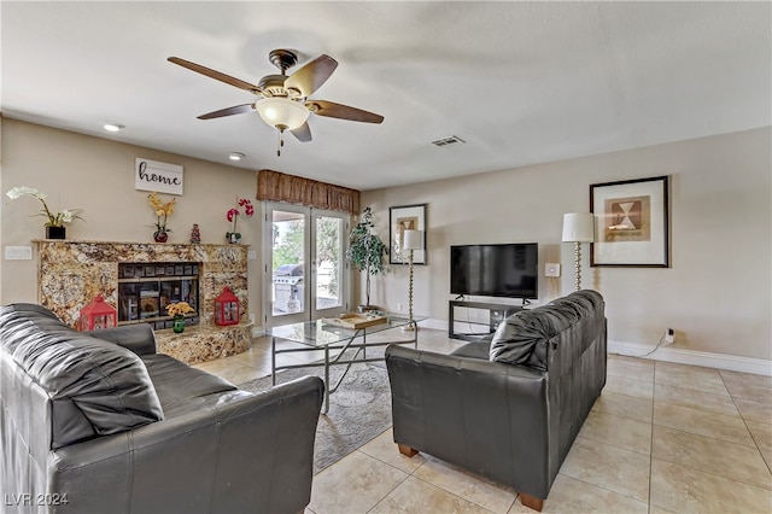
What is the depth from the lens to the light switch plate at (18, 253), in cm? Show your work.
Opposite edges: (4, 253), (32, 253)
True size across the line of sight ≈ 25.2 cm
Size in the image = 32 − 4 = 28 px
Focal length ≈ 360 px
Depth = focal length × true size / size in the image = 360 × 25.2 / 28 = 324.0 cm
